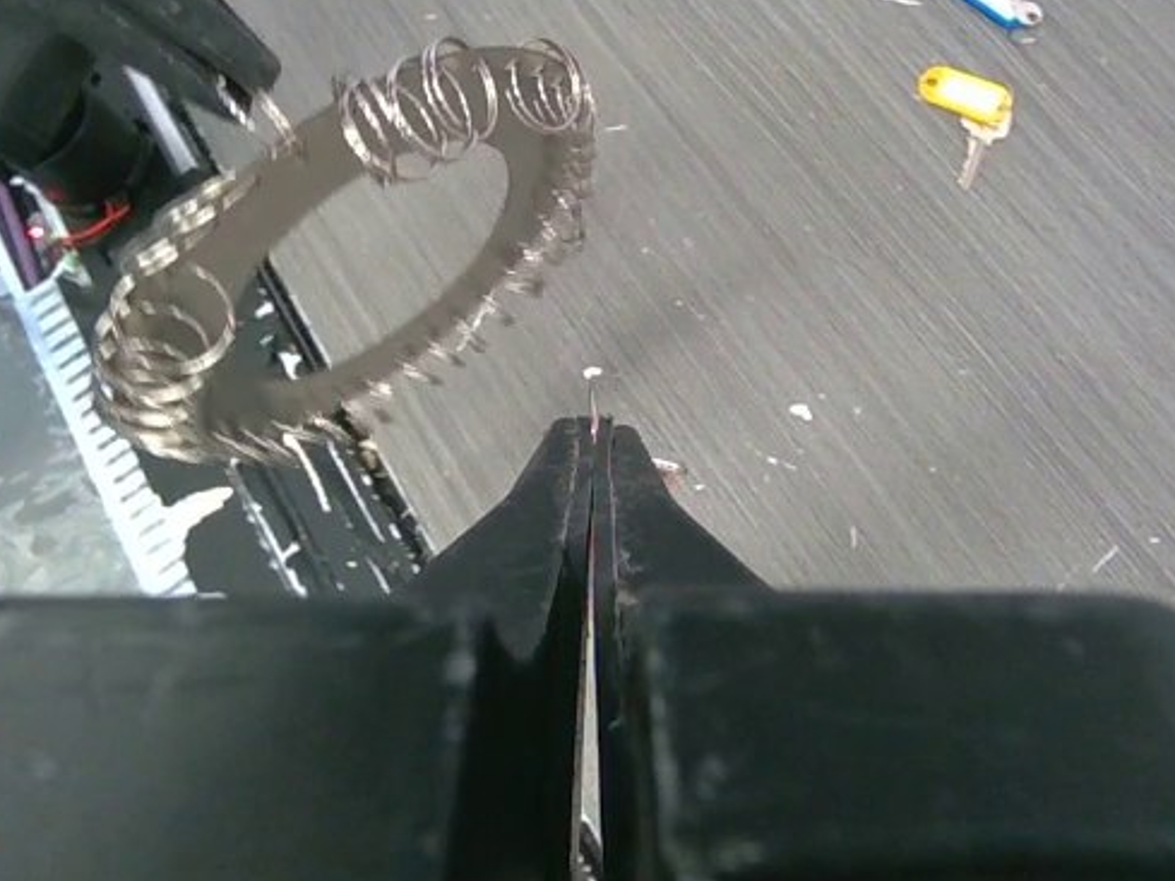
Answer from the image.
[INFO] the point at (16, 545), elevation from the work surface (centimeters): 0
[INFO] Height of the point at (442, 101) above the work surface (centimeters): 30
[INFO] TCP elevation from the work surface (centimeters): 32
